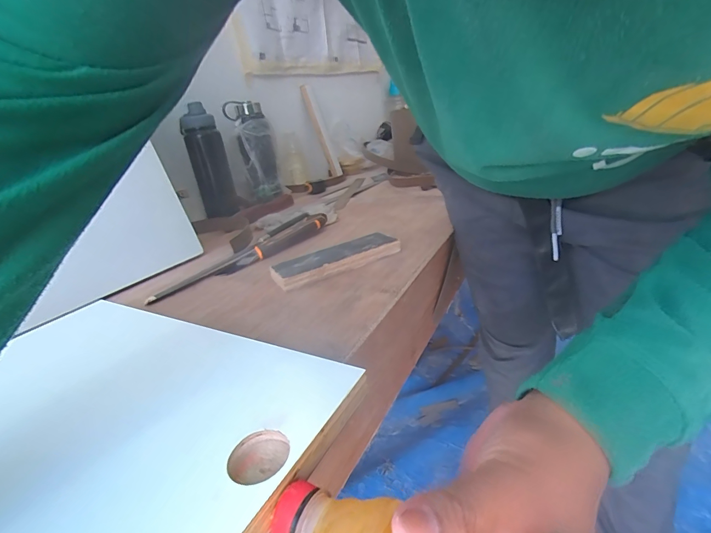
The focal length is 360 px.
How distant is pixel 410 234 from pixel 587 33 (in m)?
0.415

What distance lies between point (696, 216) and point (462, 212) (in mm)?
257

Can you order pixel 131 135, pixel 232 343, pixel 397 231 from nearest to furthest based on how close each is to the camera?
pixel 131 135, pixel 232 343, pixel 397 231

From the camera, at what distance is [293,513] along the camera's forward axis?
0.585 ft

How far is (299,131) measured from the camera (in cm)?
111.8

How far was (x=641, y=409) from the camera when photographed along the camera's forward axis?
0.623 ft

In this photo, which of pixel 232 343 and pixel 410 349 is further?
pixel 410 349

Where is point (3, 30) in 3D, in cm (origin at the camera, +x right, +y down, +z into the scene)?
(-15.4, -10.4, 15.7)

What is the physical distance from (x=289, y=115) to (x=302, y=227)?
604 mm

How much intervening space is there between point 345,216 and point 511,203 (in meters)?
0.341

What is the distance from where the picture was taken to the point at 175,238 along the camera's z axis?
575 mm

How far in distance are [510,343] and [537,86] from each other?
539mm

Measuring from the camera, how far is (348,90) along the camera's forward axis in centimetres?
134.4

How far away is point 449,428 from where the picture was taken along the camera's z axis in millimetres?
948

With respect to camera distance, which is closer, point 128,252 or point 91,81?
point 91,81

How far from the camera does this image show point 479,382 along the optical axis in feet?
3.615

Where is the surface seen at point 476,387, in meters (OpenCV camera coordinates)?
(0.368, 0.368, 1.094)

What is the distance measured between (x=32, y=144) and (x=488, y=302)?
59.6 centimetres

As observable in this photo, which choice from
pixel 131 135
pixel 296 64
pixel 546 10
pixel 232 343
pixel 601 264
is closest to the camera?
pixel 546 10

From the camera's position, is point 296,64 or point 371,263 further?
point 296,64

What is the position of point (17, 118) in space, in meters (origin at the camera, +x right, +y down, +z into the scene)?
(-0.157, -0.069, 0.166)

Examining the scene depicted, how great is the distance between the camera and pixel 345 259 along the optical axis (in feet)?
1.567

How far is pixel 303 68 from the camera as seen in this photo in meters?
1.138
